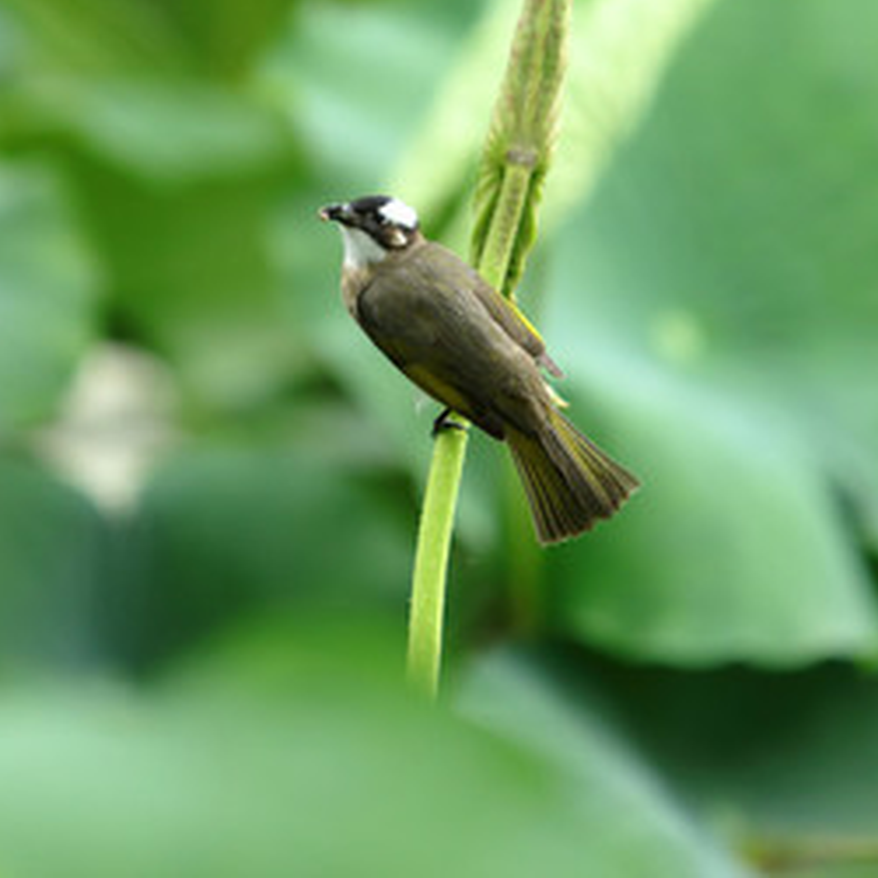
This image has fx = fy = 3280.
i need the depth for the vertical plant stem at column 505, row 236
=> 1.34 metres.
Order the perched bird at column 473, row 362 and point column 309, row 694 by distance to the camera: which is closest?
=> Point column 309, row 694.
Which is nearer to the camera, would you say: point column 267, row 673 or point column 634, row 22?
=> Point column 267, row 673.
